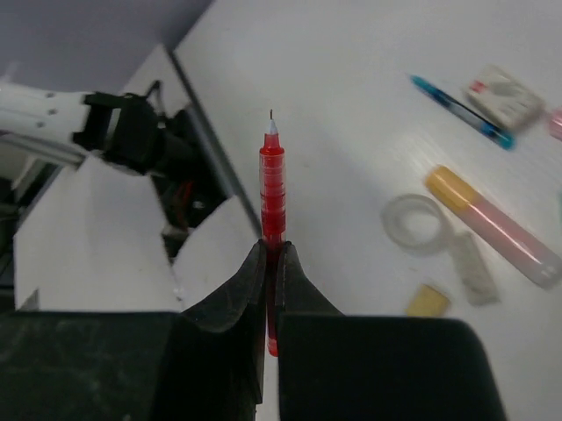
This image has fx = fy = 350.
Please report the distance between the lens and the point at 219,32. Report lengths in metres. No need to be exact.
roughly 0.56 m
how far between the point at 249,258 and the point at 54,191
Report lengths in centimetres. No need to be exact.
roughly 83 cm
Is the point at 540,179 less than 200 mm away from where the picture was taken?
no
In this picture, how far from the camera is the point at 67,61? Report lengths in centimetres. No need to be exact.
roughly 60 cm
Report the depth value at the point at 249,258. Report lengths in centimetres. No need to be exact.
roughly 12 cm
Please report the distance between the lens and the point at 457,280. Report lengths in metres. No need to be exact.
roughly 0.27 m
